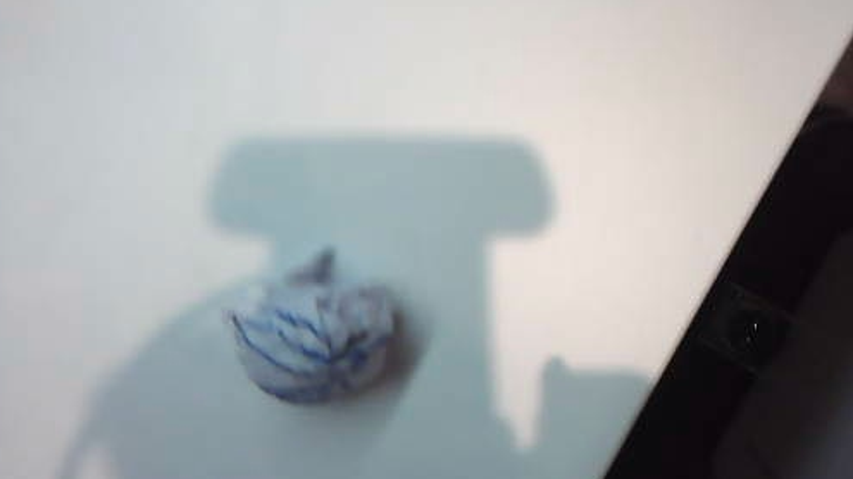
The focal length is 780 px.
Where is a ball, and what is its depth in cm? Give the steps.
Position in the image: (316, 326)
Opposite edges: (251, 378), (389, 291)
Size in the image = sqrt((389 - 251)**2 + (378 - 291)**2) = 163 px
True size ~ 3.9 cm
Depth = focal length * true size / size in the image = 780 * 3.9 / 163 = 18.7 cm
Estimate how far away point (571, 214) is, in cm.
21.4
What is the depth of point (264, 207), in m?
0.213
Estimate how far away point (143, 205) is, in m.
0.212
